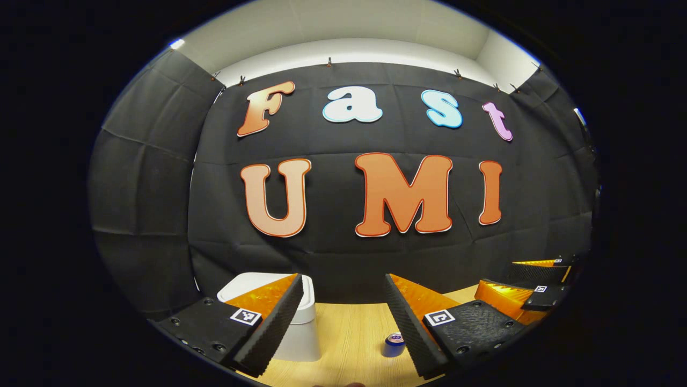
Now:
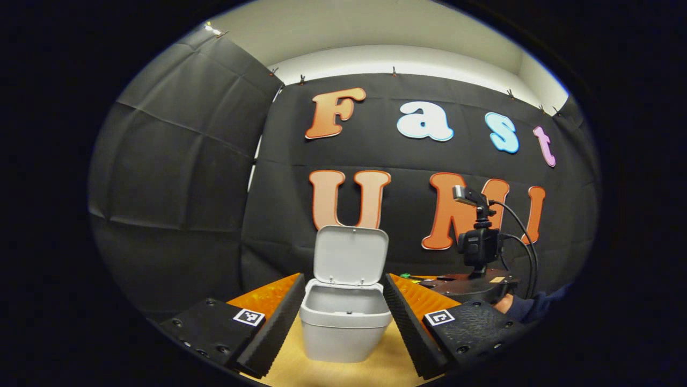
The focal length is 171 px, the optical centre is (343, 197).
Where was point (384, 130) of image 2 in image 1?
[309, 118]
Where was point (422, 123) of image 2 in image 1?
[348, 107]
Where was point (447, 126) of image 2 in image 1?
[376, 107]
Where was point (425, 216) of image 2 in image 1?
[354, 201]
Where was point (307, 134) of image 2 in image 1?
[238, 132]
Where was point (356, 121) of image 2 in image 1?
[283, 114]
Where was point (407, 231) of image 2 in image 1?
[338, 219]
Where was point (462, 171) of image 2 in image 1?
[393, 150]
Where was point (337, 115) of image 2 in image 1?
[266, 110]
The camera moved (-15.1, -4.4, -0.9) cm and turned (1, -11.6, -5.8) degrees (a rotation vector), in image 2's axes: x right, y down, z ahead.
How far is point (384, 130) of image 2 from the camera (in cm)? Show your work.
Match in image 1: (309, 118)
Lens distortion: too large to triangulate
Estimated depth ≈ 67.9 cm
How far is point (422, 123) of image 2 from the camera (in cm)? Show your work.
Match in image 1: (348, 107)
Lens distortion: too large to triangulate
Estimated depth ≈ 62.8 cm
